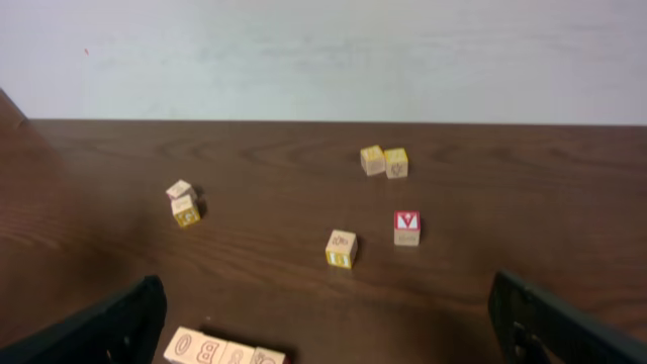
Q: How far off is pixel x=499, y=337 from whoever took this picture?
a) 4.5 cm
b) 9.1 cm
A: b
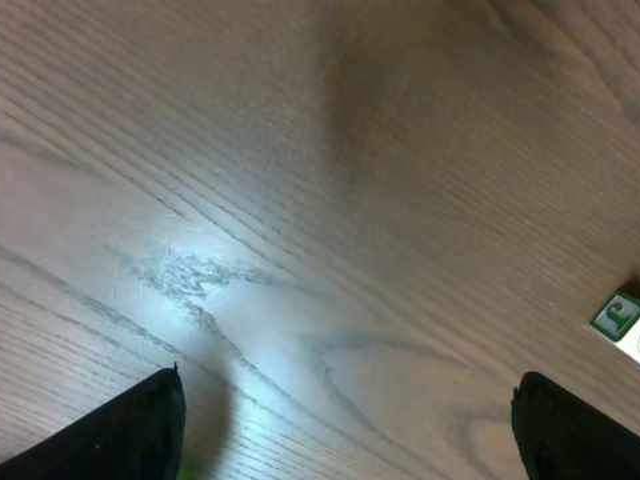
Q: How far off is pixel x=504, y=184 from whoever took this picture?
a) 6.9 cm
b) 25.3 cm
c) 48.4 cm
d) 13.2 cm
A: b
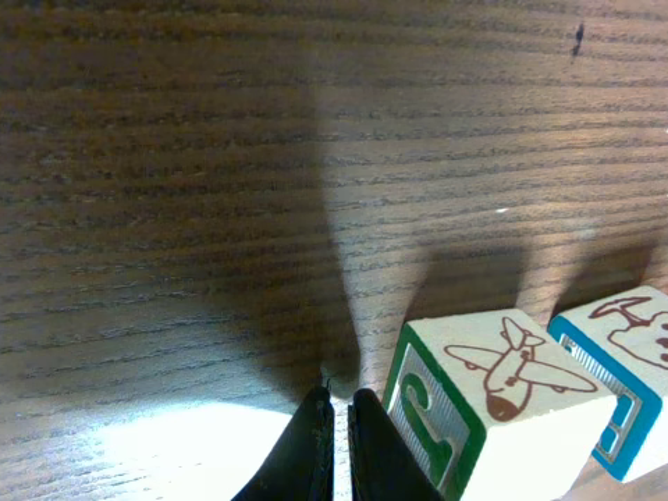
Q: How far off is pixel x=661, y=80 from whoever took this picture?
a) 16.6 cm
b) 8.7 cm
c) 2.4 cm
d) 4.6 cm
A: b
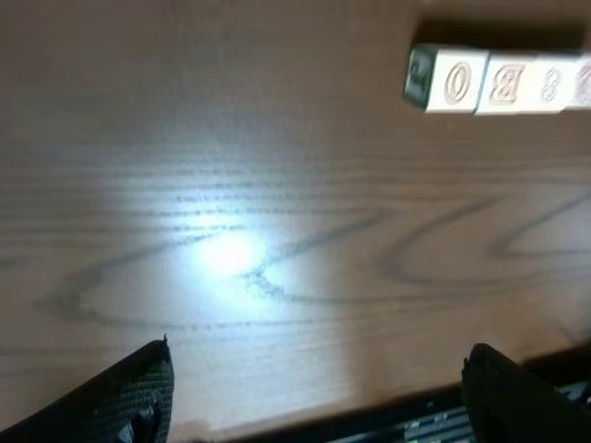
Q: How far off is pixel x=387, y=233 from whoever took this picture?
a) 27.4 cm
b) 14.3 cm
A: a
